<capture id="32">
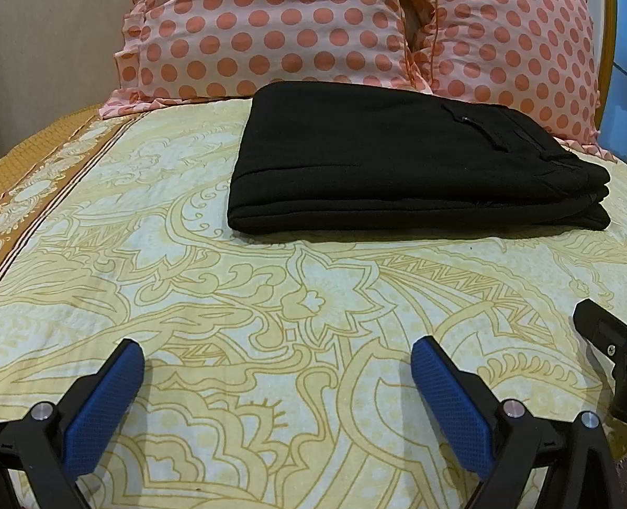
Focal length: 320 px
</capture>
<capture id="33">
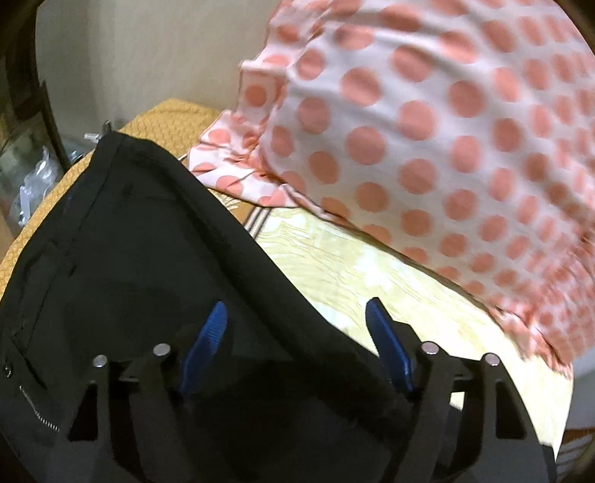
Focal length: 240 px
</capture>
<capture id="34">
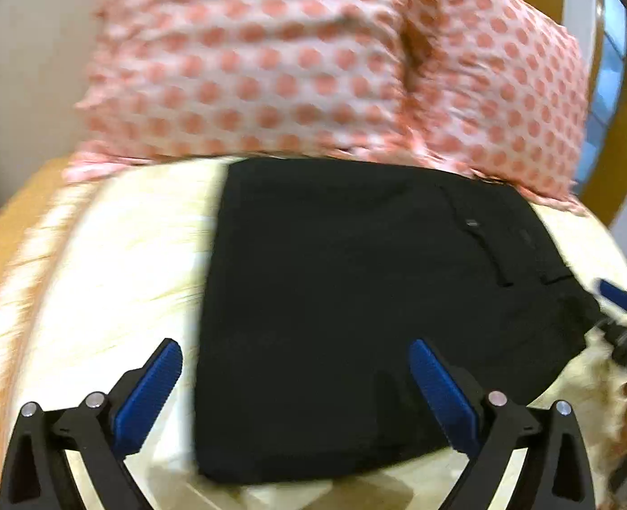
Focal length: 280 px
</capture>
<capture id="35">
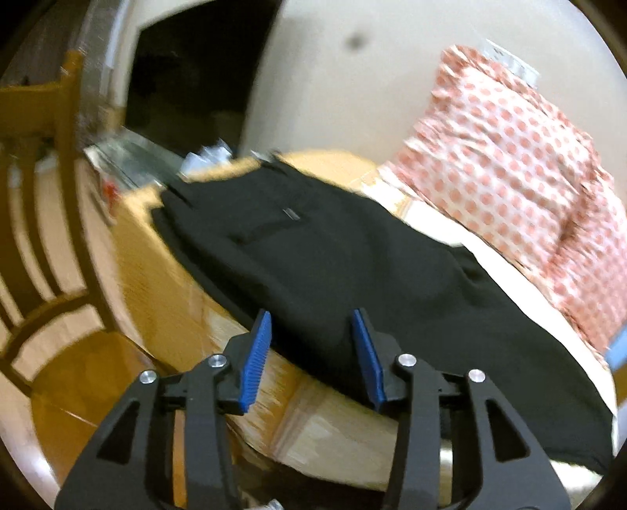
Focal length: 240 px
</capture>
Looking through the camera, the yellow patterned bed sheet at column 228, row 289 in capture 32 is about 14.2 centimetres away.
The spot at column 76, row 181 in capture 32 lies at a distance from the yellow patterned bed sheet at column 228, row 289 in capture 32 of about 20.3 centimetres.
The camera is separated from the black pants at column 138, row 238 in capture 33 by 14.4 centimetres.
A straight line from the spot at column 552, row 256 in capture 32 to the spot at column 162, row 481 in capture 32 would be 24.4 centimetres long.
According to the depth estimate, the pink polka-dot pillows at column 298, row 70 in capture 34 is 26.4 centimetres from the camera.
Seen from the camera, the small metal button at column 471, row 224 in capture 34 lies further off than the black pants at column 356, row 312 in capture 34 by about 6.4 centimetres.
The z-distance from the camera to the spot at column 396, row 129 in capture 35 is 56.0 centimetres.
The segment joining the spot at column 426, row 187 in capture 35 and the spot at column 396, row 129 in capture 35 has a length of 21.3 centimetres.
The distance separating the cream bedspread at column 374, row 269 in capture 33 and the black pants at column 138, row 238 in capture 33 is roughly 19.5 centimetres.
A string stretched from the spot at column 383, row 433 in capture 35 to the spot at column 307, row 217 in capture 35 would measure 18.7 centimetres.
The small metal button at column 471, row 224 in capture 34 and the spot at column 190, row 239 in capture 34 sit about 24.2 centimetres from each other.
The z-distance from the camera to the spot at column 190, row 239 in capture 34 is 21.0 centimetres.
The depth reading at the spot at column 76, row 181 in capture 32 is 22.2 centimetres.
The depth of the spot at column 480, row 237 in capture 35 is 43.3 centimetres.
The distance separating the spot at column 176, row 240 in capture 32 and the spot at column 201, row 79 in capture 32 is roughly 33.1 centimetres.
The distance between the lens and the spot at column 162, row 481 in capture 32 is 7.6 centimetres.
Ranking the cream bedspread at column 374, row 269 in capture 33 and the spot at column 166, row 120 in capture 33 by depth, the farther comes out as the spot at column 166, row 120 in capture 33.
